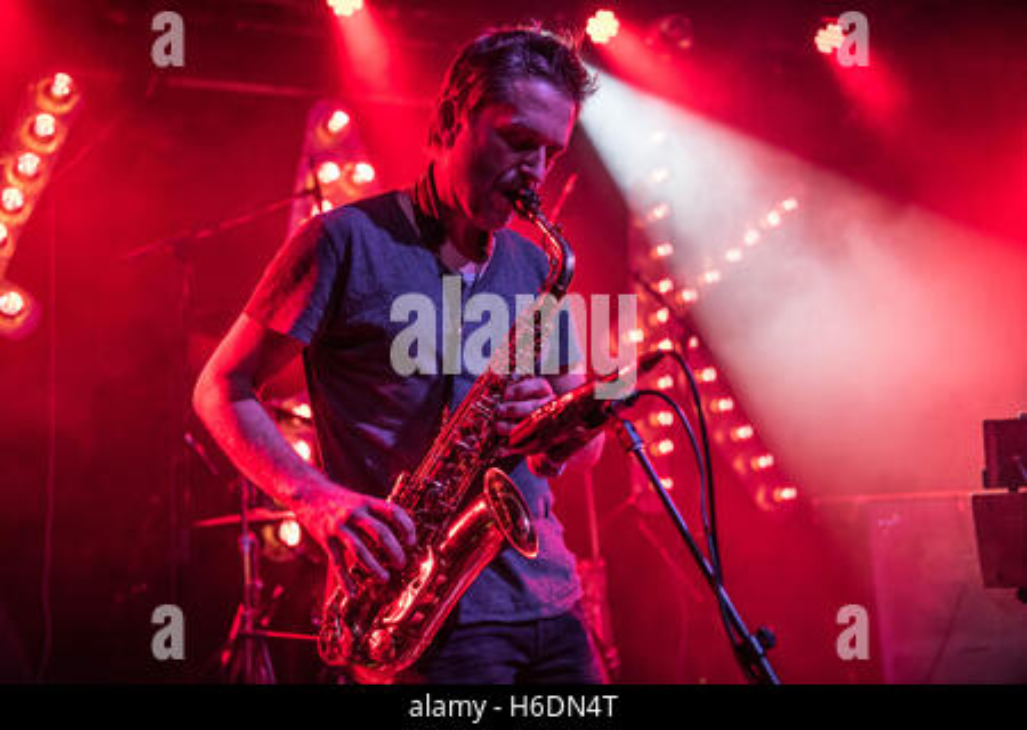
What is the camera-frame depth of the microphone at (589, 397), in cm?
193.4
